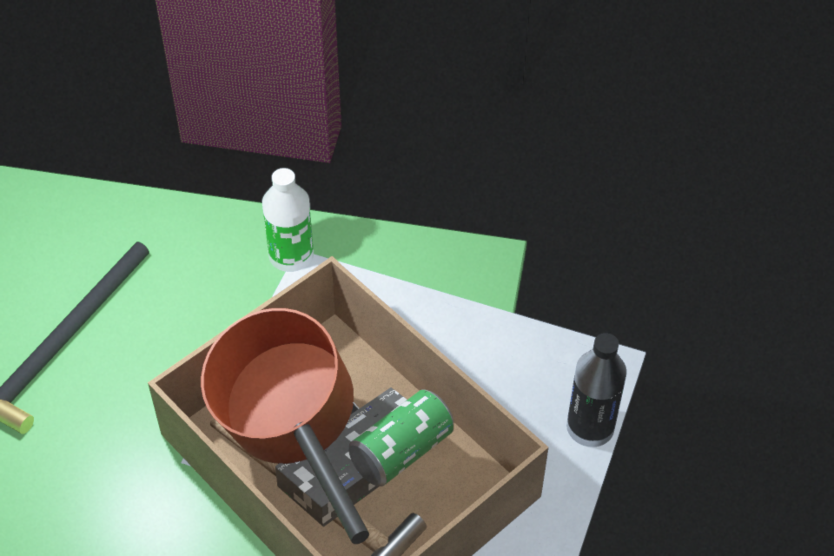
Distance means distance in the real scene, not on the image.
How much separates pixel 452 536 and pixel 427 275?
47.5cm

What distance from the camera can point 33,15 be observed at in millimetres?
3637

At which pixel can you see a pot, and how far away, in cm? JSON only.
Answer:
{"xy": [281, 392], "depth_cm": 177.2}

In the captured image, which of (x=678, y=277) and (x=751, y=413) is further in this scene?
(x=678, y=277)

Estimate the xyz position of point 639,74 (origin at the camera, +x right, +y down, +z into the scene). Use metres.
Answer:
(0.558, -0.510, 3.513)

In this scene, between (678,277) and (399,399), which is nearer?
(399,399)

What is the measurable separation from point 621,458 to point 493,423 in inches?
44.65

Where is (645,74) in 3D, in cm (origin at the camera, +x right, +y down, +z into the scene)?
(57.1, -51.0, 351.3)

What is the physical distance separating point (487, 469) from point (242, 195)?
1.600m

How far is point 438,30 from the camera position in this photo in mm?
3609

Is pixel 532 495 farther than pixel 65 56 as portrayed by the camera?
No

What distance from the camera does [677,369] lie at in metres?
2.959

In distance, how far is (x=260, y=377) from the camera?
1.787m

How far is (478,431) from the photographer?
179.9cm

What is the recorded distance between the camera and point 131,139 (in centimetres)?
336.4

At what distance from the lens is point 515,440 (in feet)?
5.674

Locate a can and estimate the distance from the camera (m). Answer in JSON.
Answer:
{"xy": [401, 437], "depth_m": 1.679}

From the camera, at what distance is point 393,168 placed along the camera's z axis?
330.9 centimetres

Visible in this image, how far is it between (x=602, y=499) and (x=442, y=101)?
114.9 centimetres
